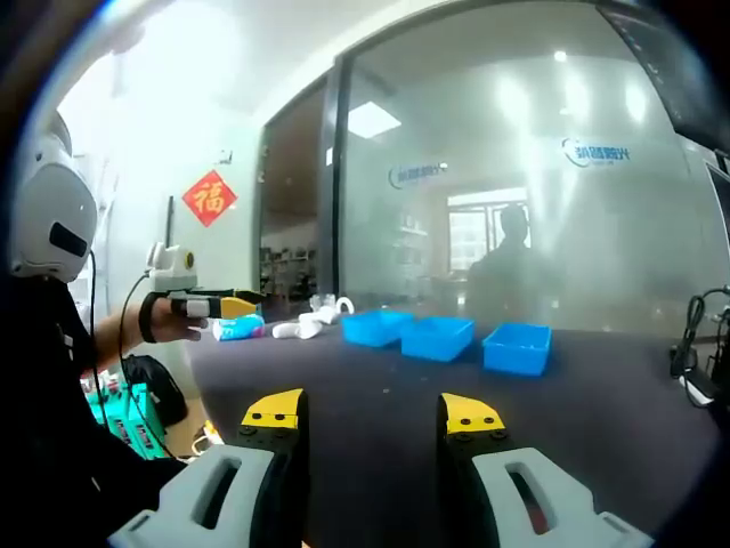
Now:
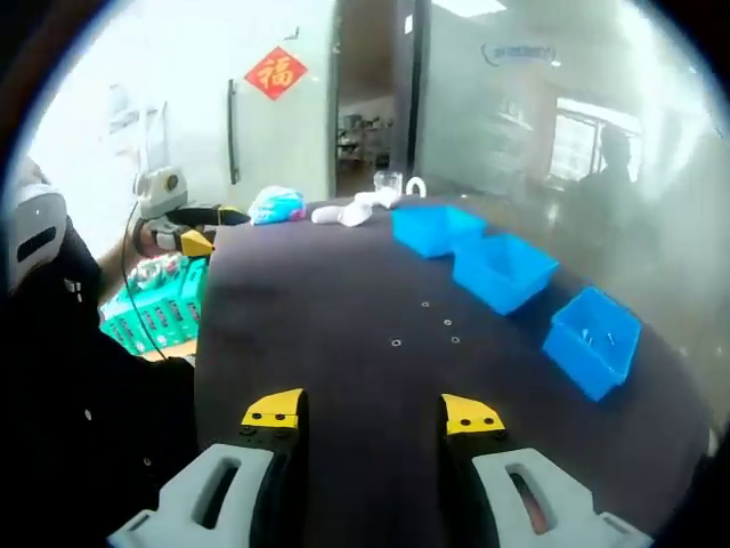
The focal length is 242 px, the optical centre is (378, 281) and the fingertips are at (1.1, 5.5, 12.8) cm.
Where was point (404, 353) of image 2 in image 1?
[391, 394]
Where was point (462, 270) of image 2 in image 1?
[409, 344]
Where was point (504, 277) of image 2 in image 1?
[440, 335]
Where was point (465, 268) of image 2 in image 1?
[410, 343]
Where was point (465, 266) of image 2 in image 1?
[410, 341]
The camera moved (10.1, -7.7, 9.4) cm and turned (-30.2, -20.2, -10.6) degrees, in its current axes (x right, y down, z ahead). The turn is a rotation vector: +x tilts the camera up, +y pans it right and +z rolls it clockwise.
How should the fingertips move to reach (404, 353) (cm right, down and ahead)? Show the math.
Match in image 1: (391, 394)
Lens distortion: too large to triangulate
Depth by eye ~ 24.2 cm
Right of the camera ~ 2.7 cm
Down from the camera ~ 7.4 cm
Offset = (right, down, depth) - fingertips = (2.7, 7.4, 24.2) - (1.1, 5.5, 12.8) = (1.6, 1.9, 11.4) cm
Between the fingers? no
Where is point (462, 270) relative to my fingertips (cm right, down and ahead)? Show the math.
Match in image 1: (409, 344)
Lens distortion: too large to triangulate
Depth by eye ~ 33.8 cm
Right of the camera ~ 12.3 cm
Down from the camera ~ -1.7 cm
Offset = (right, down, depth) - fingertips = (12.3, -1.7, 33.8) - (1.1, 5.5, 12.8) = (11.2, -7.2, 21.0) cm
Between the fingers? no
